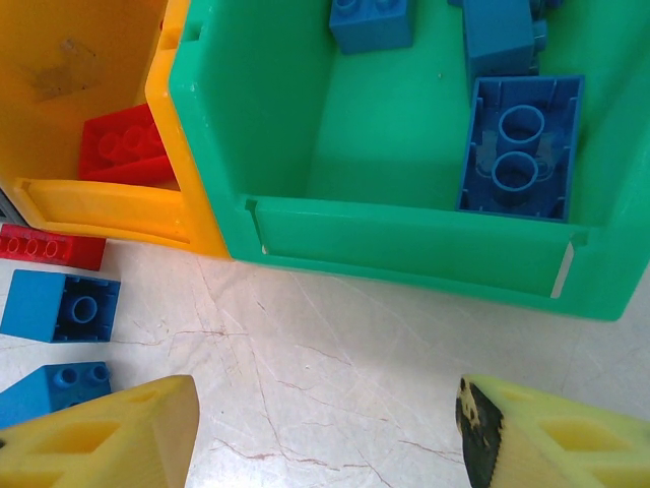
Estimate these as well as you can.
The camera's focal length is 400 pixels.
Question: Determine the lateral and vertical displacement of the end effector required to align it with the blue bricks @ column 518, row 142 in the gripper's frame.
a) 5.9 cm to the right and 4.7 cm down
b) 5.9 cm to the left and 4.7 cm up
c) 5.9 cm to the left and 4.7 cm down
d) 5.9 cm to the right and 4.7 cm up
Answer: d) 5.9 cm to the right and 4.7 cm up

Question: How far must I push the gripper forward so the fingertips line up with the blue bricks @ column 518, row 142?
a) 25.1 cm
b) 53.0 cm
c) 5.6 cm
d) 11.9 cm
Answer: c) 5.6 cm

